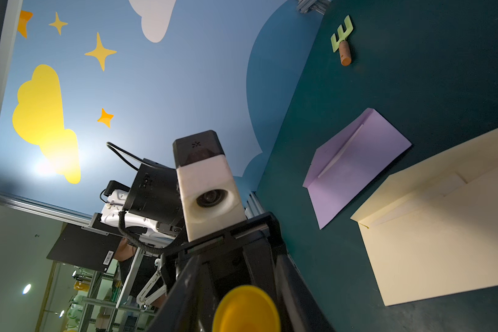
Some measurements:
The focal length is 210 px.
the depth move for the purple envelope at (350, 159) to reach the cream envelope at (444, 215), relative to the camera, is closer
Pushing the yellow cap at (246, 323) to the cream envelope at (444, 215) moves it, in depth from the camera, farther
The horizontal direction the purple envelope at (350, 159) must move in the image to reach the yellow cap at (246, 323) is left.
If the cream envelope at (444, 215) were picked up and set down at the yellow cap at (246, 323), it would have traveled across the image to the left.
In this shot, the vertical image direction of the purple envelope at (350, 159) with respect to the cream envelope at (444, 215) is up.
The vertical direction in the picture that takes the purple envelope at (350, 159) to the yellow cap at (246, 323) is down.
